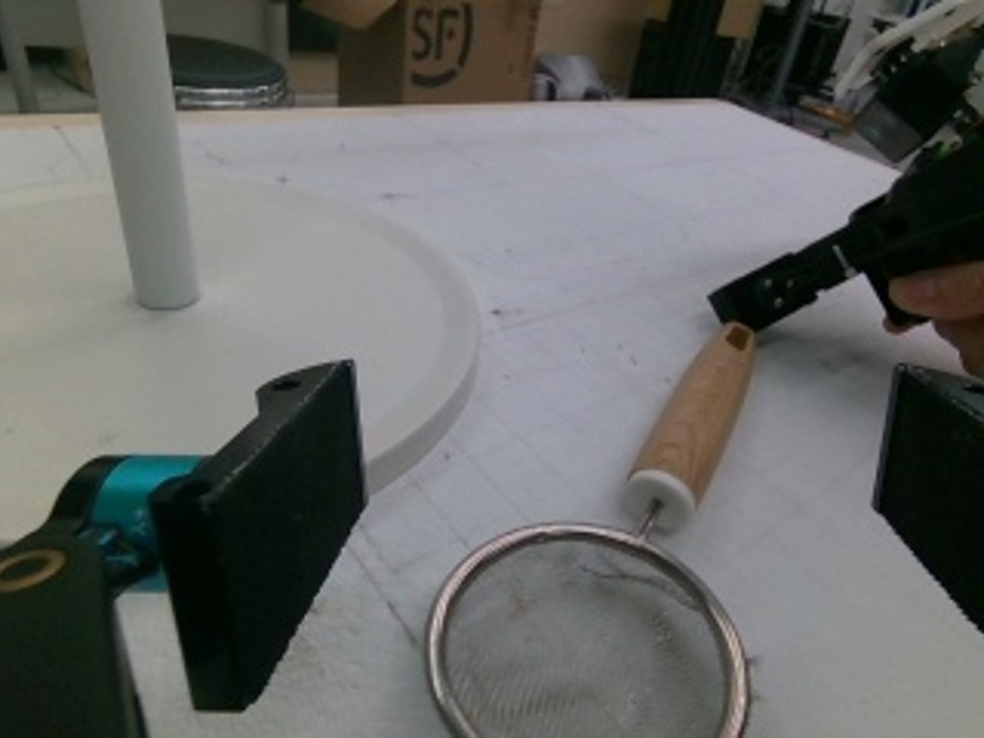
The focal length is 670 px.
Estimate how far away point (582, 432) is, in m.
0.225
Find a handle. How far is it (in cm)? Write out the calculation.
Pixel: (690, 435)
Endpoints: (665, 408), (726, 438)
Apparent span = √((726 - 665)² + (438 - 408)²) = 68 px
Real span ≈ 2.1 cm
Distance = focal length · real span / apparent span = 670 · 2.1 / 68 = 20.7 cm
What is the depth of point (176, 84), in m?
1.103
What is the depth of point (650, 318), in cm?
29.9
